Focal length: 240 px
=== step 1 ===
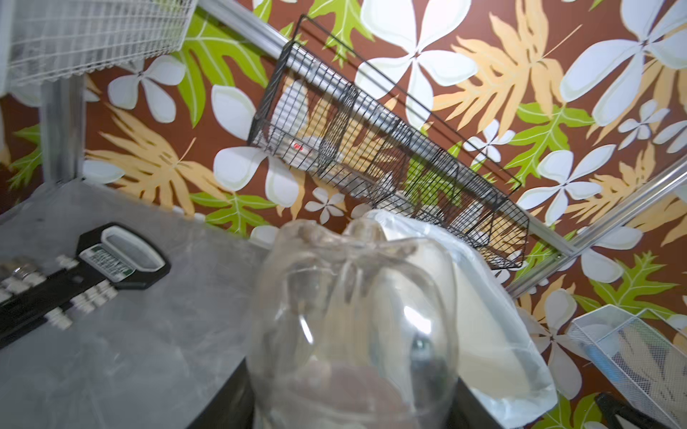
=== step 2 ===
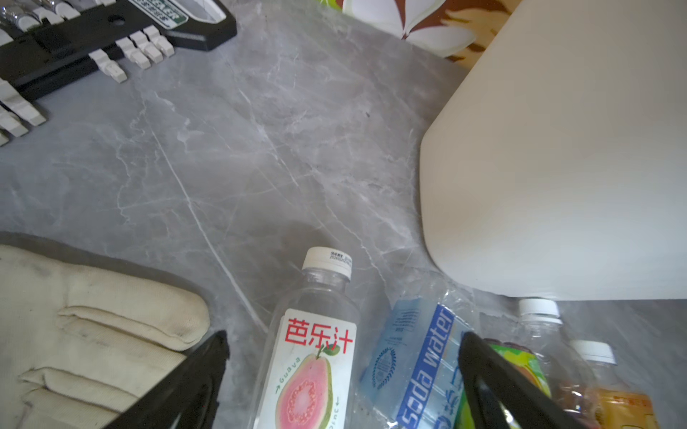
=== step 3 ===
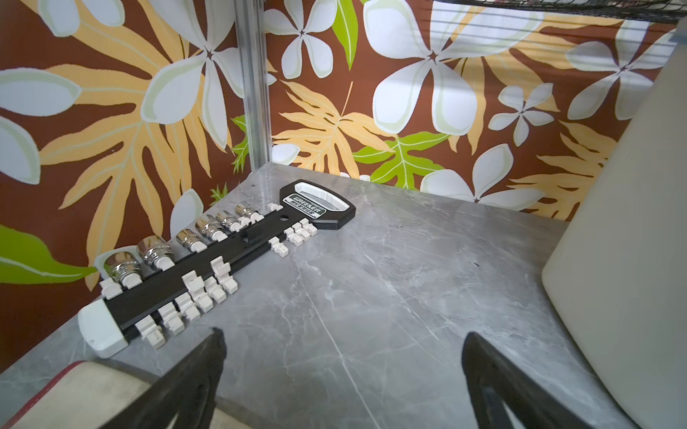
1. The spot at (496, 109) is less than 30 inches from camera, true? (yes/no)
Yes.
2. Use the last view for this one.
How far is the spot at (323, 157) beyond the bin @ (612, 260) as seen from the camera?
It's 12.7 inches deeper.
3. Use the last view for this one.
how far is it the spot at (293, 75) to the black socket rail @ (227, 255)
Best guess: 13.8 inches.
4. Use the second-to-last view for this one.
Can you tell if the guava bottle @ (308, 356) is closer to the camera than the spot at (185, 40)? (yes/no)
Yes.
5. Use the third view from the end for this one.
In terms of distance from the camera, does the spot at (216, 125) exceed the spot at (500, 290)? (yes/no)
Yes.
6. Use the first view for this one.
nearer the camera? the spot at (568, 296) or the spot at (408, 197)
The spot at (408, 197) is closer to the camera.
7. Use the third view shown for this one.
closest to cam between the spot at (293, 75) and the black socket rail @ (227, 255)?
It's the black socket rail @ (227, 255).
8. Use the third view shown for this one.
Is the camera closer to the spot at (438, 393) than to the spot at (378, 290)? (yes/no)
Yes.
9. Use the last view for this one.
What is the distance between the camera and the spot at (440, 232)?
Roughly 14.9 inches from the viewpoint.
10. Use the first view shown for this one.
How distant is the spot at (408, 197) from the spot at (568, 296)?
That's roughly 22.7 inches.
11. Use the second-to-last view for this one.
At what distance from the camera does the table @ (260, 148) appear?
The camera is 9.8 inches from the table @ (260, 148).
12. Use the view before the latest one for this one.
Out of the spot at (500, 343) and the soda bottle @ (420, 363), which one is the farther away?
The spot at (500, 343), by depth.
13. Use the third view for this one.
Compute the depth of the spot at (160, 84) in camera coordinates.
I'd say 11.9 inches.
